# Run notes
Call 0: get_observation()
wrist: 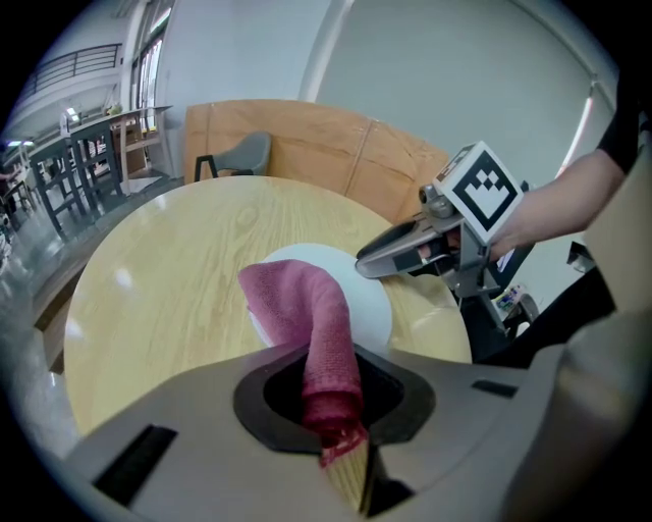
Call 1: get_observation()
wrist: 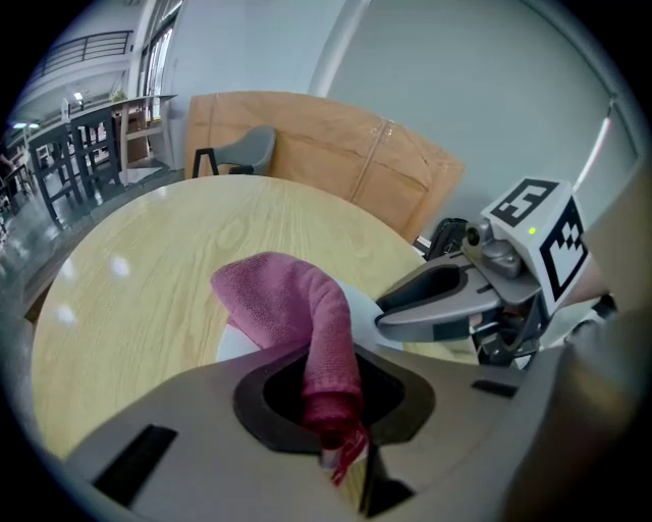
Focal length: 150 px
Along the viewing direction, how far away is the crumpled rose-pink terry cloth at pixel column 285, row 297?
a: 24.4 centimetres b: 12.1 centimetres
b

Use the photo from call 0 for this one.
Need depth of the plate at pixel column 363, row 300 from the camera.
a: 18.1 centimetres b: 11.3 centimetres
a

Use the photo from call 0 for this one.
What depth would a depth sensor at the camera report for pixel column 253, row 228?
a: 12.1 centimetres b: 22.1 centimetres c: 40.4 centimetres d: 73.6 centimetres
b

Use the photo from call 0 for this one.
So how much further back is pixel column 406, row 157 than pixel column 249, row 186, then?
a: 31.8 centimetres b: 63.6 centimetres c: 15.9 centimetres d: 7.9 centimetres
a

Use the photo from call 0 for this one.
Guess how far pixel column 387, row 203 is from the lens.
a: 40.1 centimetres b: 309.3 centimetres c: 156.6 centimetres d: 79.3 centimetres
d

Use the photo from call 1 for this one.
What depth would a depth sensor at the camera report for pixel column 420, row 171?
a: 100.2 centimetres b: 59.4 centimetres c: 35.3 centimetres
b

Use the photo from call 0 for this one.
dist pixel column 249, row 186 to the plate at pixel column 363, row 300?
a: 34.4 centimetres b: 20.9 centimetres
a

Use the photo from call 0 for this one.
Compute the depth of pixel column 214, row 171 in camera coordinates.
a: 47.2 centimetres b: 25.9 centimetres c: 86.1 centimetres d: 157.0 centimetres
c

